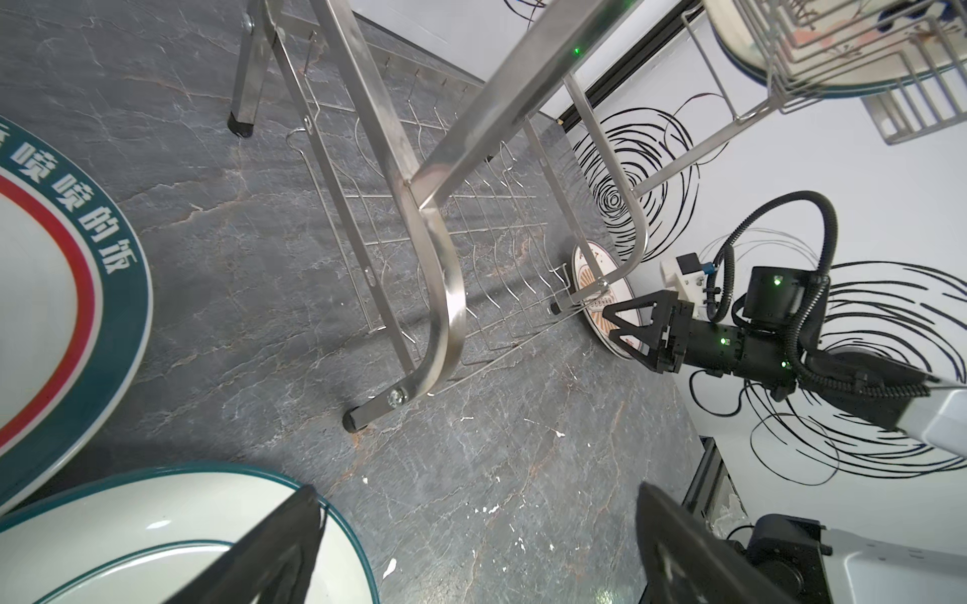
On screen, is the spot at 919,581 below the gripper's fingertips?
yes
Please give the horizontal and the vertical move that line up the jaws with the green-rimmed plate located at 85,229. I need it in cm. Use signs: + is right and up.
[-19.7, 4.4]
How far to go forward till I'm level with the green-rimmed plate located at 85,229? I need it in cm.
11.0
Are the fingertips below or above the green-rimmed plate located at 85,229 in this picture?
below
